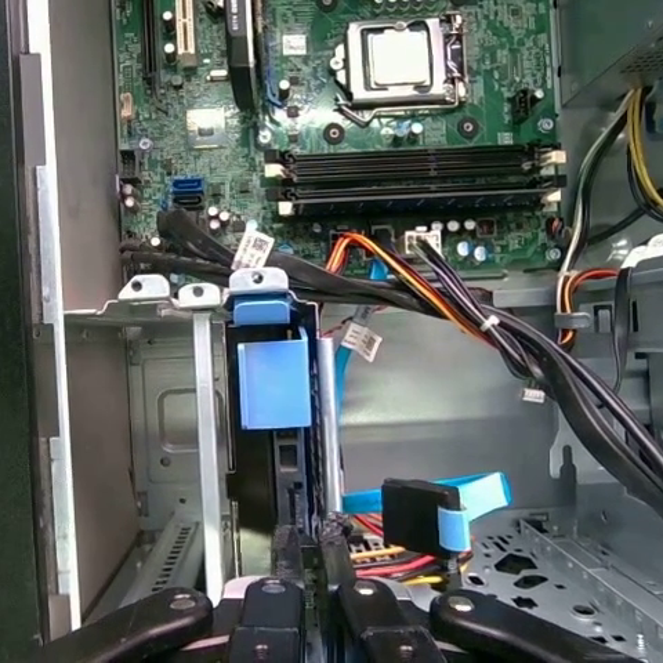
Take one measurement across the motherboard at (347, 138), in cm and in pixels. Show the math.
Actual size: about 24.4 cm
Edge pixels: (120, 138), (557, 138)
Size in the image = 557 - 120 = 437 px
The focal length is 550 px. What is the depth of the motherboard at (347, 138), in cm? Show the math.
Distance = focal length * actual size / size in the image = 550 * 24.4 / 437 = 30.7 cm
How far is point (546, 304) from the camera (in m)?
0.31
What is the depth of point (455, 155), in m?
0.30
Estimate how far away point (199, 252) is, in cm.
25.2
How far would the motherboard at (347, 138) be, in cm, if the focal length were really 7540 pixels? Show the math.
Distance = focal length * actual size / size in the image = 7540 * 24.4 / 437 = 421.0 cm
